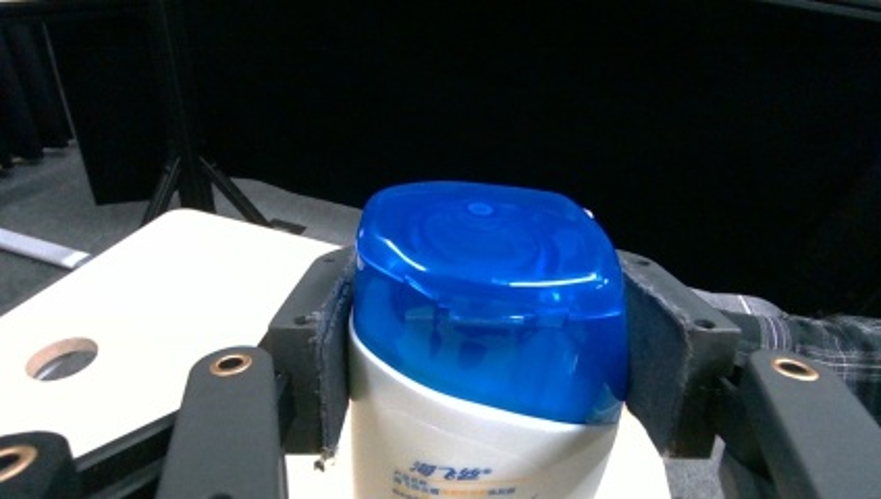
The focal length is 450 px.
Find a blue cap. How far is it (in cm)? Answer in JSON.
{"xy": [487, 314], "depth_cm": 7.1}
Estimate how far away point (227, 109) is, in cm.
154.7
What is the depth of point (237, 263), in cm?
50.9
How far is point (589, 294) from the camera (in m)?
0.074
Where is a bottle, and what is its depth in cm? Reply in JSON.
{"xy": [487, 352], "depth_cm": 7.2}
